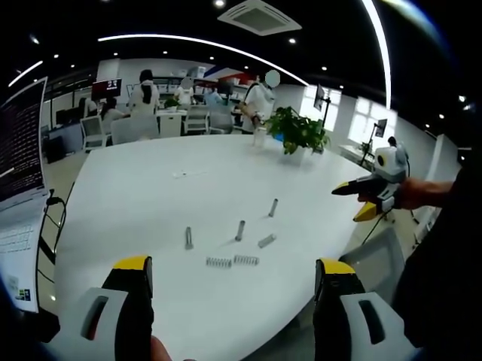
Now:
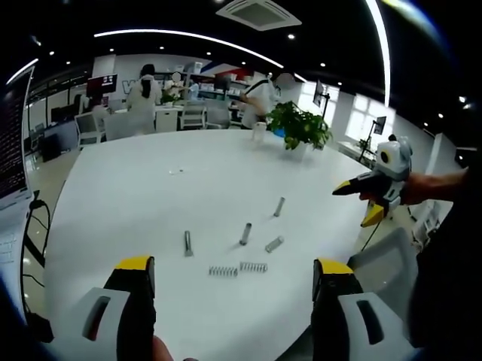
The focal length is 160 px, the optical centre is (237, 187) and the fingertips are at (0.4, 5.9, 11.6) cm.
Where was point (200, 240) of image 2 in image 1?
[199, 235]
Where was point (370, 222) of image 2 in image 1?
[362, 218]
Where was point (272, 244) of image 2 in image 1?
[264, 240]
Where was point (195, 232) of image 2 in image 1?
[195, 228]
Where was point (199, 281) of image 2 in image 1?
[196, 271]
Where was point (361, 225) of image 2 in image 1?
[354, 219]
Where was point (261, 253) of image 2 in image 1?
[254, 248]
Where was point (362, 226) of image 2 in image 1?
[354, 220]
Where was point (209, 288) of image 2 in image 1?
[205, 278]
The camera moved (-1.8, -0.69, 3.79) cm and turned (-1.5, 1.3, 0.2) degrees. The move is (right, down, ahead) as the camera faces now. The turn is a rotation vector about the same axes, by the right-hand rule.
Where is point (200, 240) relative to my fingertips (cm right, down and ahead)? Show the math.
Match in image 1: (199, 235)
Lens distortion: small
Without the rotation = (199, 235) rotated by (1.5, -1.3, -0.2) degrees = (196, 231)
Disparity in y = 231 - 240 = -9 px, too small to triangulate
Estimated depth: about 31.6 cm
Right of the camera: about -7.7 cm
Down from the camera: about 11.0 cm
From the fingertips = (right, down, depth) - fingertips = (-7.7, 11.0, 31.6) - (0.4, 5.9, 11.6) = (-8.1, 5.1, 20.0) cm
If I closed now, would that point be between the fingertips? no
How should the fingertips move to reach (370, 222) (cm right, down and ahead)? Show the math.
Match in image 1: (362, 218)
Lens distortion: too large to triangulate
Estimated depth: about 18.2 cm
Right of the camera: about 21.2 cm
Down from the camera: about 5.6 cm
From the fingertips = (right, down, depth) - fingertips = (21.2, 5.6, 18.2) - (0.4, 5.9, 11.6) = (20.8, -0.3, 6.6) cm
If I closed now, would that point be between the fingertips? no
